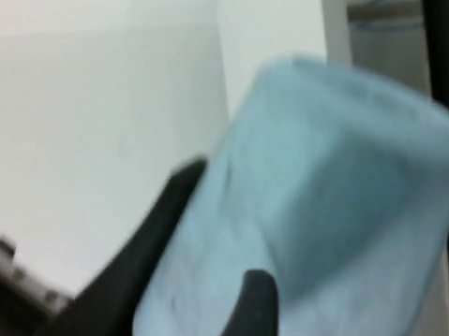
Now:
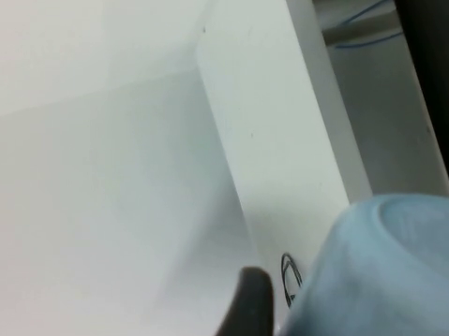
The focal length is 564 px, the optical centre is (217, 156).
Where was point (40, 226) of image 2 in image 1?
[40, 148]
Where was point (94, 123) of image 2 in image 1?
[107, 58]
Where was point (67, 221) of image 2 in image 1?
[65, 148]
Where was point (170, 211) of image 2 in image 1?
[165, 157]
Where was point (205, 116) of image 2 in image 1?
[216, 72]
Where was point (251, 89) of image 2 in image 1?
[267, 51]
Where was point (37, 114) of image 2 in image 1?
[54, 39]
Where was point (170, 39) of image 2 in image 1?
out of view
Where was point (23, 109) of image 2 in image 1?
[41, 31]
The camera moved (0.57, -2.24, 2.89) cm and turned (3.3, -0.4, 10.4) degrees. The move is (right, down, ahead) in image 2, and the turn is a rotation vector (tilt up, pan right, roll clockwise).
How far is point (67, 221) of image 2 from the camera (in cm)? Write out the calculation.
In image 1: (65, 148)
Lens distortion: small
With the camera's turn undone = (65, 148) rotated by (-3.3, 0.4, -10.4) degrees = (73, 208)
Parallax in y = 208 - 221 = -13 px
Pixels from centre = 208 - 156 = 52 px
Depth = (focal length * move down - pixels from centre * move ahead) / parallax = (564 * (-2.24) - 52 * 2.89) / (-13) = (-1263.36 - 150.28) / (-13) = -1413.64 / (-13) = 108.7 cm
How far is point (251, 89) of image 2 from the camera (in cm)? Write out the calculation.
In image 1: (267, 51)
Lens distortion: small
With the camera's turn undone = (267, 51) rotated by (-3.3, 0.4, -10.4) degrees = (254, 77)
Parallax in y = 77 - 89 = -12 px
Pixels from centre = 77 - 156 = -79 px
Depth = (focal length * move down - pixels from centre * move ahead) / parallax = (564 * (-2.24) - (-79) * 2.89) / (-12) = (-1263.36 - (-228.31)) / (-12) = -1035.05 / (-12) = 86.3 cm
